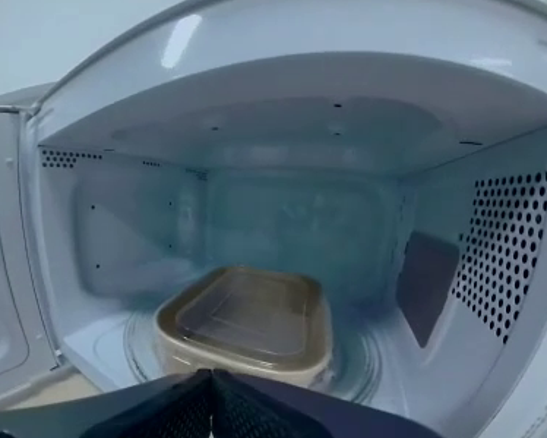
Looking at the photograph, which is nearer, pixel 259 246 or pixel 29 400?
pixel 29 400

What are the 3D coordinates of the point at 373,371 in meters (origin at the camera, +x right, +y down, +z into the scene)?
(0.093, 0.123, 0.161)

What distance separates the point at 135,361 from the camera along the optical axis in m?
0.136

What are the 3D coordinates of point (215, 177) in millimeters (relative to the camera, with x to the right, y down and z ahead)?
(-92, -69, 358)

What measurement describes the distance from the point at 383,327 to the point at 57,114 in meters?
0.326

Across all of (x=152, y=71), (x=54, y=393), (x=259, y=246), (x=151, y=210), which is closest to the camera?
(x=152, y=71)

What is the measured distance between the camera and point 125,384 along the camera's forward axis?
0.110 m

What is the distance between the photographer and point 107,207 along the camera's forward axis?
193 mm

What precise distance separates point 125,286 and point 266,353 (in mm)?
198

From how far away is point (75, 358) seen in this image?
121 mm

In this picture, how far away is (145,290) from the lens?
9.51 inches

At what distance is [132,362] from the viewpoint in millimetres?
133

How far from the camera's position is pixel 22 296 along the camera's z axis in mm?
98

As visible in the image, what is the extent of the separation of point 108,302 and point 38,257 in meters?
0.098

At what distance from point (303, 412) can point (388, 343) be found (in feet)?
0.529

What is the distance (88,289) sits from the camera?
16.3 centimetres

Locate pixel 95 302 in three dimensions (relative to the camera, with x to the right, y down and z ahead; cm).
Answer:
(-18.3, 8.2, 16.9)

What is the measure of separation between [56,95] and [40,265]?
135mm

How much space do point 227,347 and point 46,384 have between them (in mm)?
203

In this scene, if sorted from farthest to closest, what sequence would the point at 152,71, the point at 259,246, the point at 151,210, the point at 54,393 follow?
the point at 259,246 → the point at 151,210 → the point at 54,393 → the point at 152,71

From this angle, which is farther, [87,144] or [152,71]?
[87,144]

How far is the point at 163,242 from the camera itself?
29.0 centimetres

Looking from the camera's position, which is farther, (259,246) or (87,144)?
(259,246)
